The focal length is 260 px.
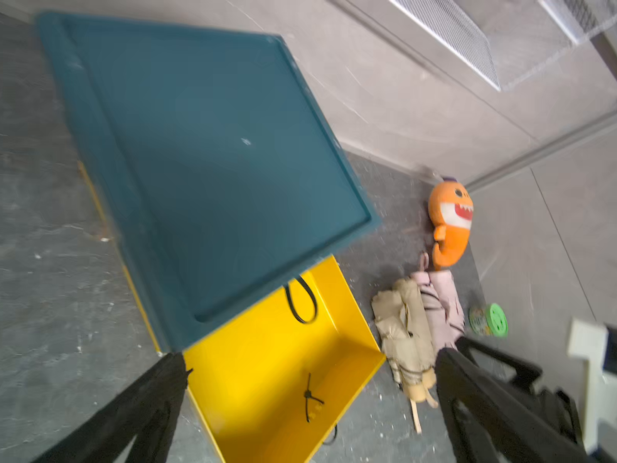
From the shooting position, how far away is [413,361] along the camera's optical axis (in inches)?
17.57

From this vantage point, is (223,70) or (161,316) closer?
(161,316)

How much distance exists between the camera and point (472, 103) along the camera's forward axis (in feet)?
1.777

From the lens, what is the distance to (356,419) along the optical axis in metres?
0.410

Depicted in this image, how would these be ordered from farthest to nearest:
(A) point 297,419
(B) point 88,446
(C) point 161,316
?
(A) point 297,419, (C) point 161,316, (B) point 88,446

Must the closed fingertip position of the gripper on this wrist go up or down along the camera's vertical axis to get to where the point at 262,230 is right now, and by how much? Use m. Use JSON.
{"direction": "up", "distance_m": 0.048}

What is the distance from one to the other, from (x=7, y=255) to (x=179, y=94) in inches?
10.43

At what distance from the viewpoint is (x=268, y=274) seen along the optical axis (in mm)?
170

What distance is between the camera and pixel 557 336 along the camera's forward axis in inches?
24.88

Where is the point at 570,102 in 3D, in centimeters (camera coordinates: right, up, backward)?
(57.8, 26.6, -55.6)

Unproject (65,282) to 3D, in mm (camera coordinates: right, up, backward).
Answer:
(-266, -52, -288)

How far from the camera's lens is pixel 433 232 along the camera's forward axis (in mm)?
679

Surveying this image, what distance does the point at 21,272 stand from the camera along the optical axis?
0.273 meters

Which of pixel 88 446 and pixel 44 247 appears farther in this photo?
pixel 44 247

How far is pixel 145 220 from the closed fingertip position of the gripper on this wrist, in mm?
115

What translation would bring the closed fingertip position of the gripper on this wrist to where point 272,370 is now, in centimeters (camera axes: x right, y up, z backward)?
(-4.2, -10.0, -20.2)

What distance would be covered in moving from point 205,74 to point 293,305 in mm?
252

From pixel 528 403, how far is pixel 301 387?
211 millimetres

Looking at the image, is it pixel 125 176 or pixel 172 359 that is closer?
pixel 172 359

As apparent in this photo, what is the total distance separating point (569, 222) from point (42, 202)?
1006mm

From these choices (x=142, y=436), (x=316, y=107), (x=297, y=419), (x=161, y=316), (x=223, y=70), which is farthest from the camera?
(x=297, y=419)

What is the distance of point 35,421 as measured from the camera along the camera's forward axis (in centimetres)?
24.9

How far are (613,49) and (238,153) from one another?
0.683 metres

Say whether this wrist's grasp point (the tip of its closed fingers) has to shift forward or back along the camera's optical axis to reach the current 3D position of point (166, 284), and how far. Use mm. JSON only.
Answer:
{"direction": "forward", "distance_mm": 41}

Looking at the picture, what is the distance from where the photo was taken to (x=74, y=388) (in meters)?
0.267

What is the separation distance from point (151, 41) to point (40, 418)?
32.9 centimetres

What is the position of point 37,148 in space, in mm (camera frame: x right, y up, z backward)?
(-326, 93, -310)
